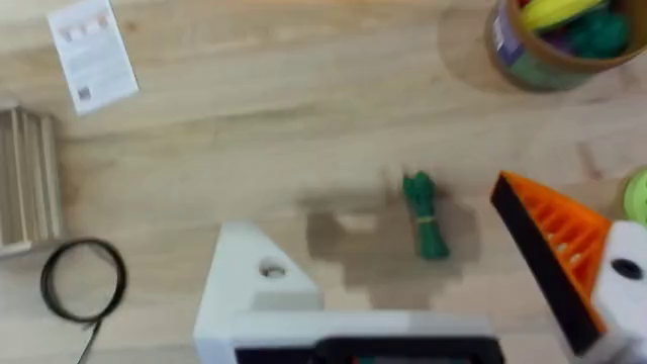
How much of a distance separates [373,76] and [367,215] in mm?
181

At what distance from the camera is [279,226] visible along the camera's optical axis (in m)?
0.445

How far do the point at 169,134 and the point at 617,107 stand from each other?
1.819 feet

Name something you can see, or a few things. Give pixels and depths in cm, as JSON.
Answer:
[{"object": "vegetable", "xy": [425, 214], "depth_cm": 42.8}, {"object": "paper card", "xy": [93, 55], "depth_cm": 55.0}]

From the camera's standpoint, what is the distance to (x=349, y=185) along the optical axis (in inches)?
17.59

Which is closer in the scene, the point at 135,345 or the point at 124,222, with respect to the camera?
the point at 135,345

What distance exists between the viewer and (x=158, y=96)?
0.507m

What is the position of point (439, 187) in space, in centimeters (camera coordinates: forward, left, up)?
(43.5, -14.0, -0.2)

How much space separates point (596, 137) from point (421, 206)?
0.721ft

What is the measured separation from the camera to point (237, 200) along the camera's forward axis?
0.458 meters

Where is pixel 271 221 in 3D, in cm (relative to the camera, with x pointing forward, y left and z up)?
(44.7, 6.0, -4.4)

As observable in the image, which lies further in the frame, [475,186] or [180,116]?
[180,116]

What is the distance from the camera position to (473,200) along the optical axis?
0.428 metres

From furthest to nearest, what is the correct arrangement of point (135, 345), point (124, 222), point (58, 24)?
point (58, 24)
point (124, 222)
point (135, 345)

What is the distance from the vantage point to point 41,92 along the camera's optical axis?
53.5 cm

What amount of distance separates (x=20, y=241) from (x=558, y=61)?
630 millimetres

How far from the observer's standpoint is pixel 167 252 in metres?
0.454

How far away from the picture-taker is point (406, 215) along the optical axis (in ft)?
1.418
